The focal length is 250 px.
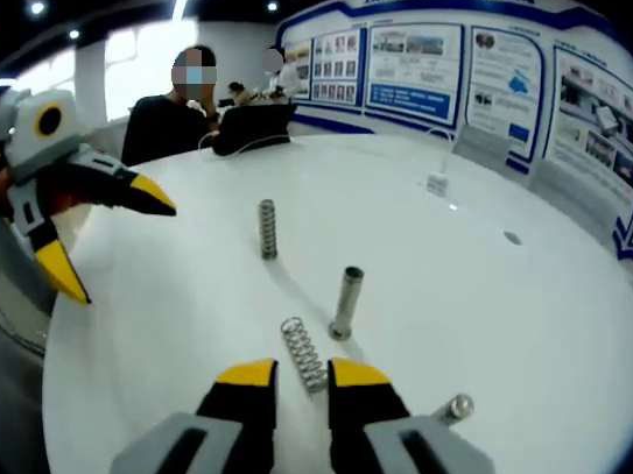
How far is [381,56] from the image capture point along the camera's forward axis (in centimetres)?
206.2

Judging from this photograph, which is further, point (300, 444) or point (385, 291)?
point (385, 291)

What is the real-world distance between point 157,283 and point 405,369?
0.702 ft

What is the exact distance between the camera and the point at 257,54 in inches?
140.74

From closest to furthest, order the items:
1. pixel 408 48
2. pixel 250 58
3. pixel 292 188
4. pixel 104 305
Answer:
pixel 104 305 < pixel 292 188 < pixel 408 48 < pixel 250 58

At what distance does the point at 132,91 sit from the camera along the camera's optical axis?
2.673m

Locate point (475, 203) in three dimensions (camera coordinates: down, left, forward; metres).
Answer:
(-0.069, -0.315, 0.409)

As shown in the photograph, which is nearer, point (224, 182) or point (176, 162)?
point (224, 182)

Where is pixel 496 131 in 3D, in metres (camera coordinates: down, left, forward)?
(-0.861, -1.456, 1.441)

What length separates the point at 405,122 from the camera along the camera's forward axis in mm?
2202

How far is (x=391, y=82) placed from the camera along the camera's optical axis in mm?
2127

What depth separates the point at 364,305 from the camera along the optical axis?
0.187 metres

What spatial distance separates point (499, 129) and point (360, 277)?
2.128 metres

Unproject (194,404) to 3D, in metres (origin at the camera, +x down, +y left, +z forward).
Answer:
(0.099, 0.071, 0.106)

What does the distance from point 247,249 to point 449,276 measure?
207 millimetres

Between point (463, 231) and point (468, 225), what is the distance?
0.096ft

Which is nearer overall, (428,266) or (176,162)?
(428,266)

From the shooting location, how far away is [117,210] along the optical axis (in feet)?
0.982

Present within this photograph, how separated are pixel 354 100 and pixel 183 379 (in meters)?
3.143

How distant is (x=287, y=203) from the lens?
333 millimetres

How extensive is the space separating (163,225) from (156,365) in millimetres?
199

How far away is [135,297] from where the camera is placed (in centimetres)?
16.7

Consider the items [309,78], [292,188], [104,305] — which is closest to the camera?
[104,305]
